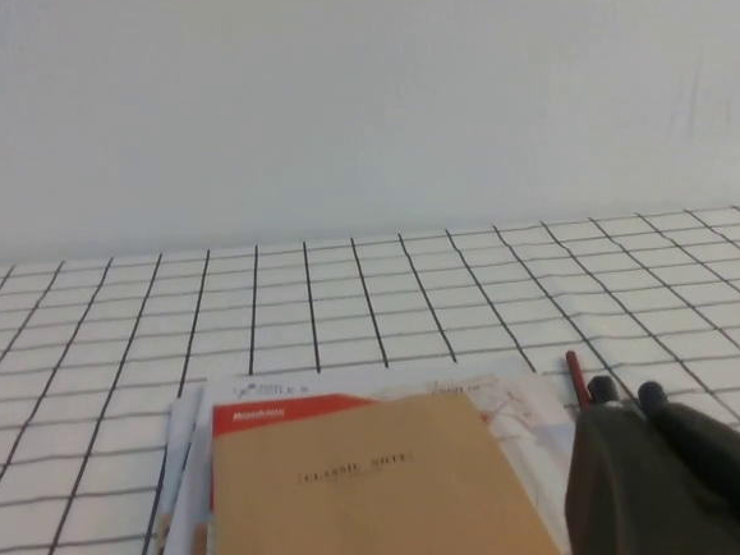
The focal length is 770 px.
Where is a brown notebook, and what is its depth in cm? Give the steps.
Pixel: (393, 499)
Edges: (215, 494), (525, 494)
Span in the image = 525 - 215 = 310 px
Physical span ~ 14.5 cm
Depth = focal length * physical span / span in the image = 770 * 14.5 / 310 = 36.0 cm
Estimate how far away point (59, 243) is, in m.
0.78
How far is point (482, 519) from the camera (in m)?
0.34
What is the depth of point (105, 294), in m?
0.70
